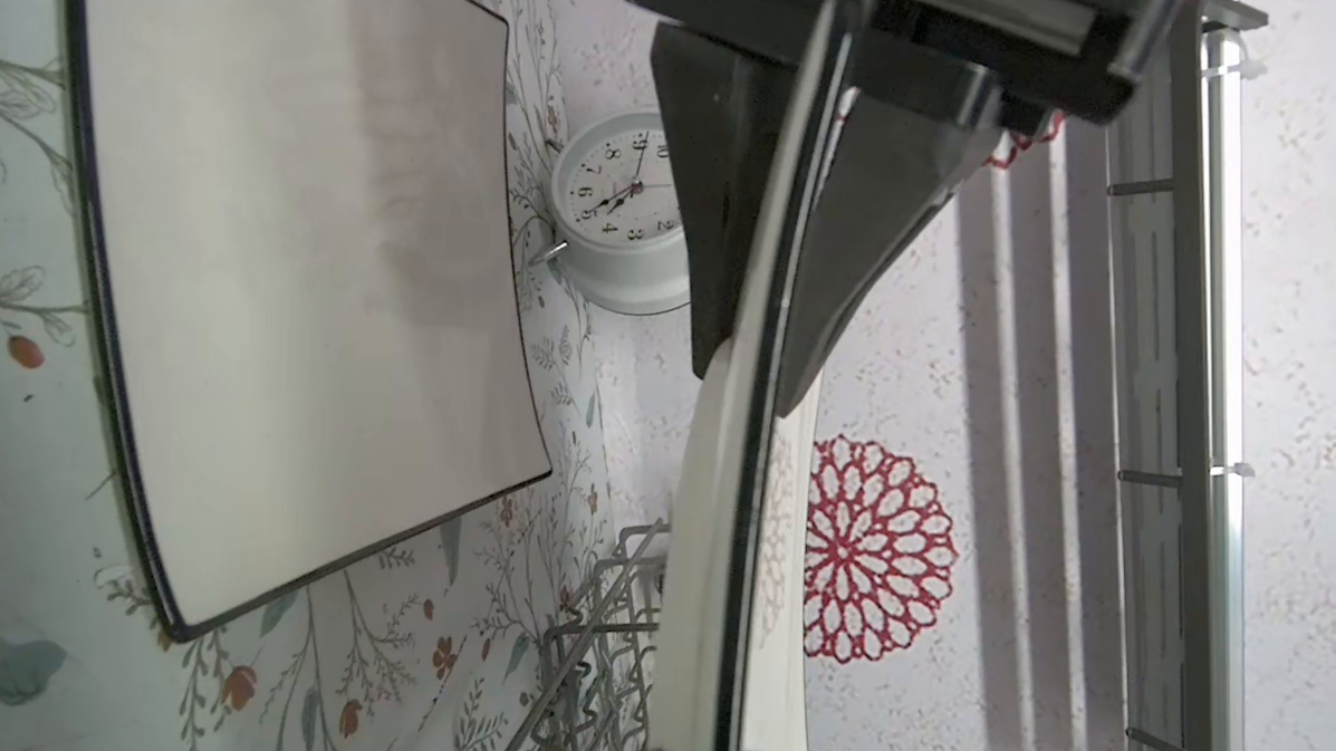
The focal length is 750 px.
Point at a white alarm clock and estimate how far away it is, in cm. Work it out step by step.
Position in the image: (621, 208)
Edges: (597, 123), (634, 316)
Size in pixels = sqrt((634 - 597)^2 + (316 - 123)^2) = 197 px
Physical size ≈ 11.6 cm
Depth = focal length * physical size / size in pixels = 750 * 11.6 / 197 = 44.2 cm
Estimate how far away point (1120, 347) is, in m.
0.436
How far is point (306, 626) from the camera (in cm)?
24.5
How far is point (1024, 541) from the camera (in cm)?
55.5
